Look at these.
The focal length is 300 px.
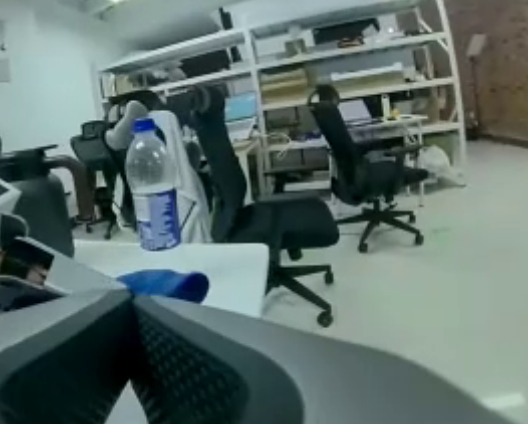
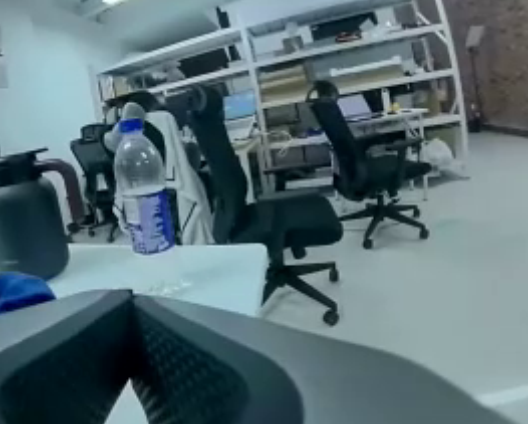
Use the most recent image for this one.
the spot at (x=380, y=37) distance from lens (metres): 2.71
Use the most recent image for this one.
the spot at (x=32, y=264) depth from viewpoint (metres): 0.38
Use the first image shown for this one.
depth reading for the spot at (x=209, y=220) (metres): 1.73
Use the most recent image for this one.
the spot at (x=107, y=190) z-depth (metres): 2.50
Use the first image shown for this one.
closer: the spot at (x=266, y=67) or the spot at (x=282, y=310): spot at (x=282, y=310)
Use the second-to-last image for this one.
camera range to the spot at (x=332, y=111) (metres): 1.85
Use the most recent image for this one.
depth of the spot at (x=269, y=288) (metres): 1.57
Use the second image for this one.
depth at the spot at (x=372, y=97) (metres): 2.84
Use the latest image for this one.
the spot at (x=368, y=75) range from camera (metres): 2.77
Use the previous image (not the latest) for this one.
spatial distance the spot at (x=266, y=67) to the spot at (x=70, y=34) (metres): 2.31
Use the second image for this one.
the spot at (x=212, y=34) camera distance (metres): 2.83
